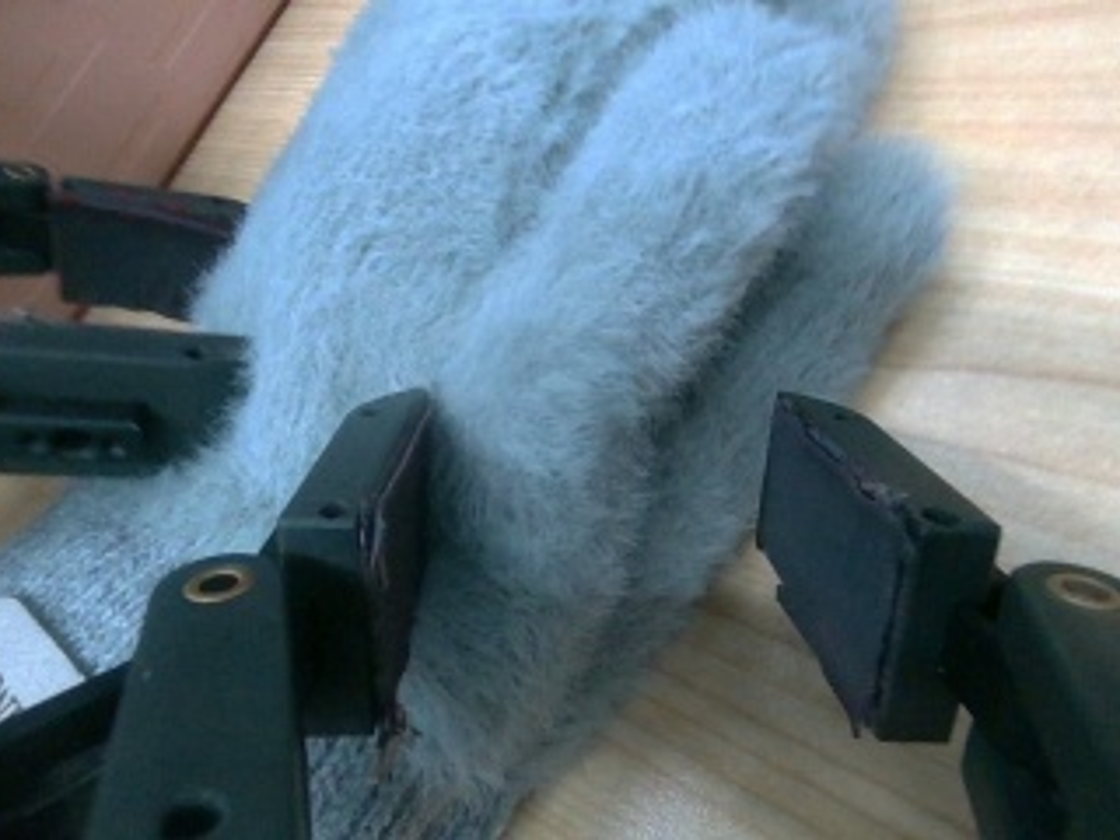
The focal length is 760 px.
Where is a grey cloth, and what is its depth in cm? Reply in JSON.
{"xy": [582, 232], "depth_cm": 9.8}
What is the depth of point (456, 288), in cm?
10.5
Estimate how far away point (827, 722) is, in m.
0.108
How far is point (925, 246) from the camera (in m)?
0.117
